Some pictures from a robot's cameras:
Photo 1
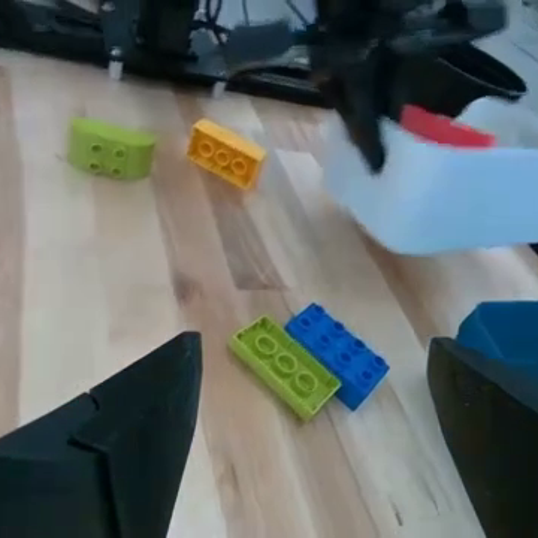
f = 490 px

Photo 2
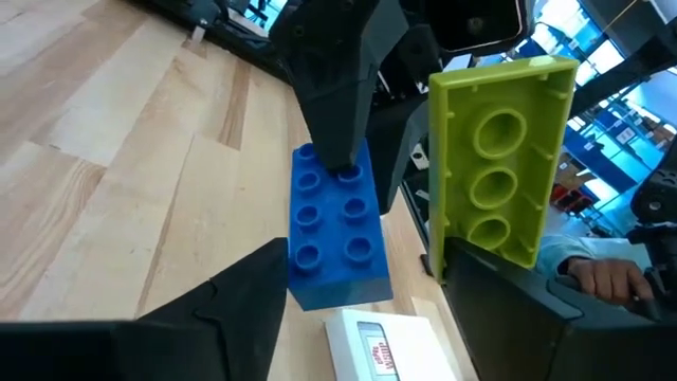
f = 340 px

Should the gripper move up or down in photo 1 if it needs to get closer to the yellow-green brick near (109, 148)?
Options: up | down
up
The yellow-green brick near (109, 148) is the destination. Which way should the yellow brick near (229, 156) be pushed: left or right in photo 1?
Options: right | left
left
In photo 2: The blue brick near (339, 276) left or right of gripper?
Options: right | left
left
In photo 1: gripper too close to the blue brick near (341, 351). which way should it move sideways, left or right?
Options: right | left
left
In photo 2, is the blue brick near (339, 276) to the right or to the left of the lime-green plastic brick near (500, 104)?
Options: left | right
left
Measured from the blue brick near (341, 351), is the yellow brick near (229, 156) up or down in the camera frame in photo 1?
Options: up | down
up
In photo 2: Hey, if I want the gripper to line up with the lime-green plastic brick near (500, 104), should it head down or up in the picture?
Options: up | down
up
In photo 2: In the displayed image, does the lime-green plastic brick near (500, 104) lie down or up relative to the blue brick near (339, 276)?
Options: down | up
up
